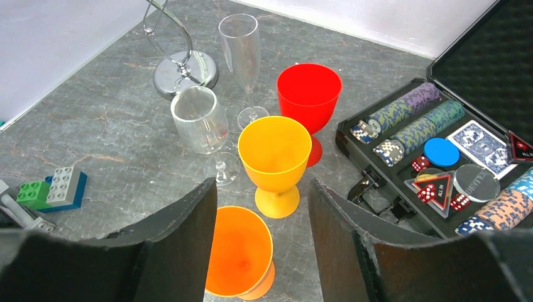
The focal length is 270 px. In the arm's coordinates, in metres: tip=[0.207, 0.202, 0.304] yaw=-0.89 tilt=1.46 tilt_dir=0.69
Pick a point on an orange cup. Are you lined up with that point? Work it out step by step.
Orange cup: pixel (241, 272)
Going straight down, the gripper lands at: (273, 243)
Error right in the picture ~ -0.045 m
Error up in the picture ~ -0.011 m
Picture right, in the arm's axes = (cos(yaw), sin(yaw)) = (cos(-0.89), sin(-0.89)) = (0.629, -0.777)
Picture up, in the arm's axes = (-sin(yaw), cos(yaw)) = (0.777, 0.629)
Move = error right * picture right + error up * picture up = -0.045 * (0.629, -0.777) + (-0.011) * (0.777, 0.629) = (-0.037, 0.028) m
New position = tip + move = (0.207, 0.202) + (-0.037, 0.028) = (0.170, 0.230) m
Length of the move = sqrt((-0.037)**2 + 0.028**2) = 0.046 m
Lined up (within 0.02 m)? 0.046 >= 0.02, so no
